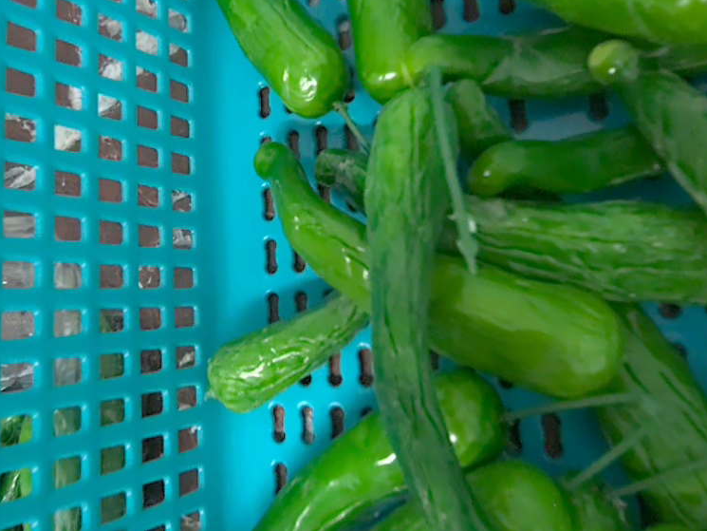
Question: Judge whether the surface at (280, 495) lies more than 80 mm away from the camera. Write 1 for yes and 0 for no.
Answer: 1

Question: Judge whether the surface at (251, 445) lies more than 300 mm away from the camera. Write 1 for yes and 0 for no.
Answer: 0

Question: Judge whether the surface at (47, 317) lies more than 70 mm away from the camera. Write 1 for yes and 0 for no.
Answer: 1

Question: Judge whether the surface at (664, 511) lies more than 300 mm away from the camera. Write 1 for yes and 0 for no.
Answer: 0

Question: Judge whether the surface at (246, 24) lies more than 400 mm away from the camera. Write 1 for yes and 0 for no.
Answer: 0

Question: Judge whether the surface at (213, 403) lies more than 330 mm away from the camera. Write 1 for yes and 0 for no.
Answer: 0

